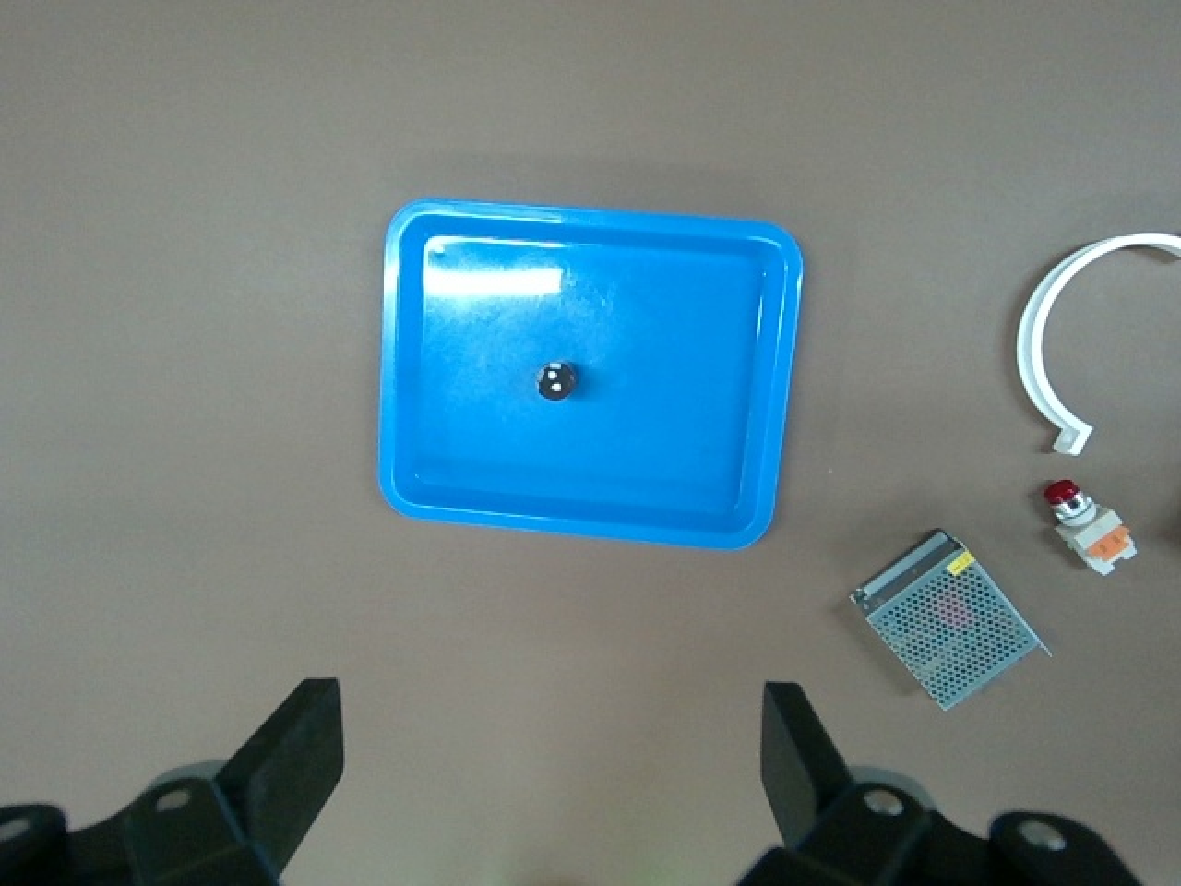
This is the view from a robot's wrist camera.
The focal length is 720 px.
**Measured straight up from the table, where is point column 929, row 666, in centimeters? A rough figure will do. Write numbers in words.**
Three centimetres

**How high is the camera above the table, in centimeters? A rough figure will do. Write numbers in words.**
Sixty-one centimetres

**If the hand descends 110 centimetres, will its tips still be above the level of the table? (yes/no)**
No

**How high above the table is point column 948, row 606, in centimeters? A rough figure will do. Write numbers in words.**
Four centimetres

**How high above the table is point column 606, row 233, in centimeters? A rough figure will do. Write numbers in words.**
Two centimetres

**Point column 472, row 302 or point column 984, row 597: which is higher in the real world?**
Point column 984, row 597

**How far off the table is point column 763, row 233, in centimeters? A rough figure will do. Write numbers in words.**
Three centimetres

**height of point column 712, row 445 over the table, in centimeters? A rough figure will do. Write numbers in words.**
Zero centimetres

